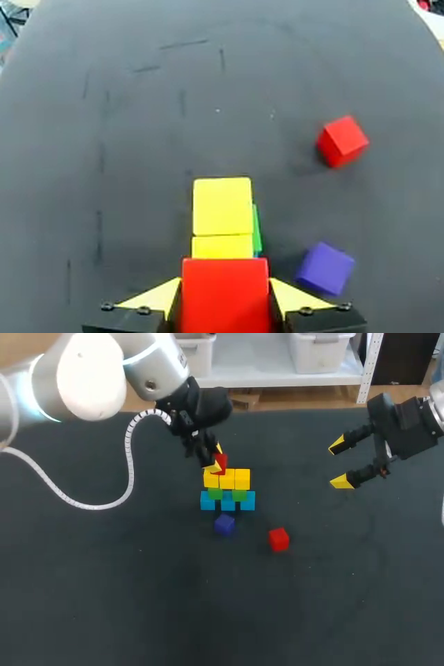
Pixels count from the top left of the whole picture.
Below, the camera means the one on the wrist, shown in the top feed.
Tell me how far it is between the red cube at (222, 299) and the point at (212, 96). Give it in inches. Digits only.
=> 8.9
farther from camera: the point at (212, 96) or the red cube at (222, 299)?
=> point at (212, 96)
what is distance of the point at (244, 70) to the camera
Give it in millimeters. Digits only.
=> 303
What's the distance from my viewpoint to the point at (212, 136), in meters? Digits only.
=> 0.271
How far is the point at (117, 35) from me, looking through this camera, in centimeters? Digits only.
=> 34.5
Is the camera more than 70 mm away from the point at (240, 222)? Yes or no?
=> yes
